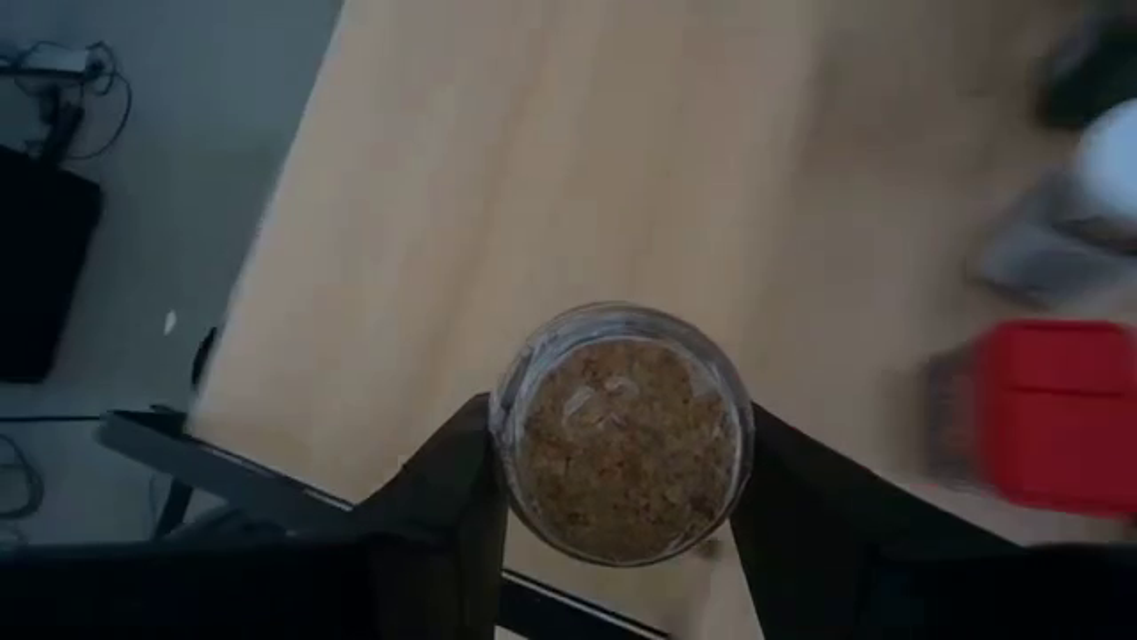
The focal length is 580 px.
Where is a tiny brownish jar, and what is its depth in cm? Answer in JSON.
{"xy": [620, 436], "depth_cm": 7.7}
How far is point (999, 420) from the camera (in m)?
0.201
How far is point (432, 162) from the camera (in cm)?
21.6
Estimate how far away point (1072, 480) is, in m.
0.190
